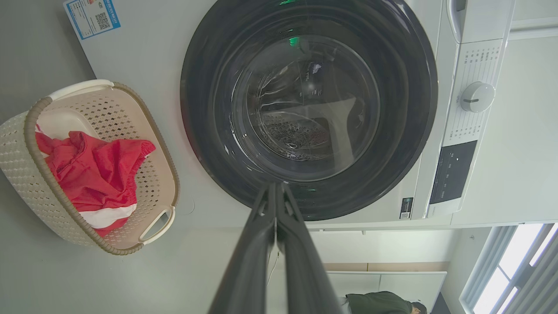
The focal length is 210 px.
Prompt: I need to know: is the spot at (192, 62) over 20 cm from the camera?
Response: Yes.

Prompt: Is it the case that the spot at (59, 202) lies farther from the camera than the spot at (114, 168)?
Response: No.

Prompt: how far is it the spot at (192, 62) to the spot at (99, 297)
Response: The straight-line distance between the spot at (192, 62) and the spot at (99, 297) is 51.1 cm.

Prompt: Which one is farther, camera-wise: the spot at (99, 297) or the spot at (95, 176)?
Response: Between the spot at (99, 297) and the spot at (95, 176), the one lying at greater depth is the spot at (99, 297).

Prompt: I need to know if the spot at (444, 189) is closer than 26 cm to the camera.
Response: No.

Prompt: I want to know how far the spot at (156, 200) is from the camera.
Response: The camera depth at the spot at (156, 200) is 46.4 cm.

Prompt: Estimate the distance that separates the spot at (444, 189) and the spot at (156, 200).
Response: The actual distance between the spot at (444, 189) and the spot at (156, 200) is close to 59.2 cm.

